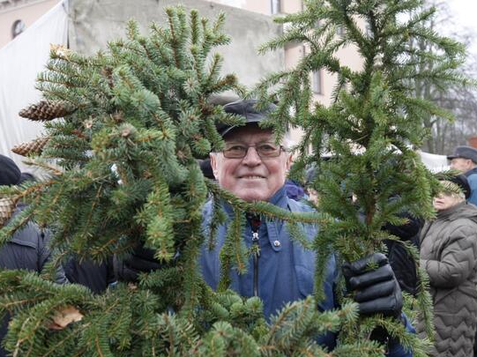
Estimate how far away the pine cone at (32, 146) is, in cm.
169.0
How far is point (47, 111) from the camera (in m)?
1.670
